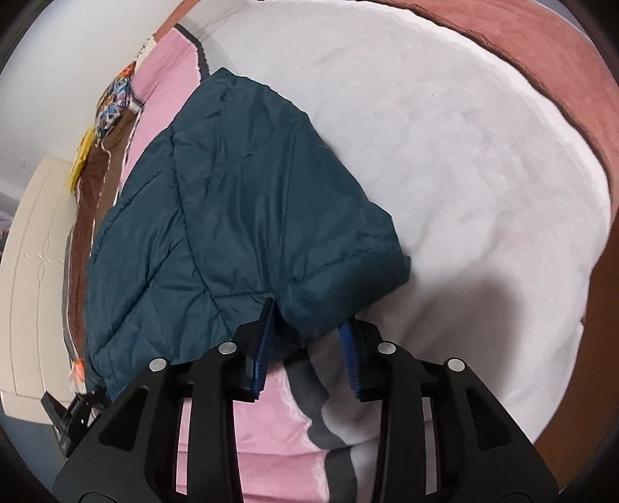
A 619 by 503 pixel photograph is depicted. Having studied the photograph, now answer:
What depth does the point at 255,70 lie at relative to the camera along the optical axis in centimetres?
27.8

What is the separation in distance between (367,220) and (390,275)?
33mm

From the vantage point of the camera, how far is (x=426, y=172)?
0.14 m

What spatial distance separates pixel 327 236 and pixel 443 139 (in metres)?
0.11

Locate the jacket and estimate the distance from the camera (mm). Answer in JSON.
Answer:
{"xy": [231, 201], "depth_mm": 185}

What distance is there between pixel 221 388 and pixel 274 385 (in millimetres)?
111

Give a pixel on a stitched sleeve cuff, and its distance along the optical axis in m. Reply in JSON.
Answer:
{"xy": [341, 271], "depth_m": 0.106}

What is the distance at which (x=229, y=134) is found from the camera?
0.21 metres

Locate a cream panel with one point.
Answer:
(35, 271)

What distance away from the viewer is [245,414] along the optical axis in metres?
0.16

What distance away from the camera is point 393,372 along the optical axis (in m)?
0.06

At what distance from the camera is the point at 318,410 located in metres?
0.13

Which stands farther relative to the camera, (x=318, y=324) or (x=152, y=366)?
(x=318, y=324)

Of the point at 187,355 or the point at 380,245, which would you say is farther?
the point at 187,355

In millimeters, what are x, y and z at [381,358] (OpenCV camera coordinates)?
(26, 38, 71)

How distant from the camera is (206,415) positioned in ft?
0.15

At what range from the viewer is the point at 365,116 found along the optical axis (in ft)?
0.56

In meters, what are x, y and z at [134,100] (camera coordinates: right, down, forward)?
(-0.789, -0.672, 0.700)

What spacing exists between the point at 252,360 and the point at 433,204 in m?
0.13
